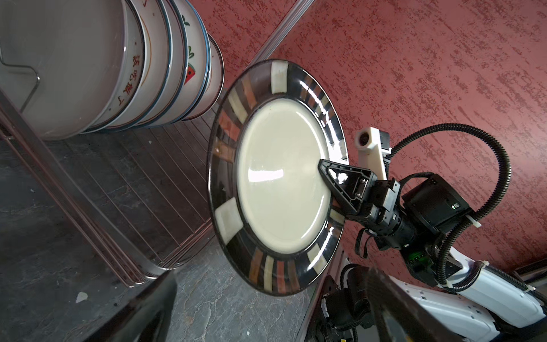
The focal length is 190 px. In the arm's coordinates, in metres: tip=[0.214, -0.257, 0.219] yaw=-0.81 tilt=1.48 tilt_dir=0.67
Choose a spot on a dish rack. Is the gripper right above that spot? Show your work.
Dish rack: at (124, 182)
Spot straight below the gripper: below the picture
Gap right in the picture ≈ -0.099 m
Gap up in the picture ≈ 0.180 m
Picture right, in the arm's axes = (cos(yaw), sin(yaw)) = (cos(-0.81), sin(-0.81)) = (0.689, -0.724)
Picture up, in the arm's axes = (-sin(yaw), cos(yaw)) = (0.724, 0.689)
Move = gap right · picture right + gap up · picture up = -0.099 · (0.689, -0.724) + 0.180 · (0.724, 0.689) = (0.062, 0.196) m
New position = tip + move = (0.214, -0.257) + (0.062, 0.196) = (0.276, -0.061) m
Length of the move = √(0.062² + 0.196²) = 0.206 m
Lined up (within 0.02 m)? 0.206 ≥ 0.02, so no
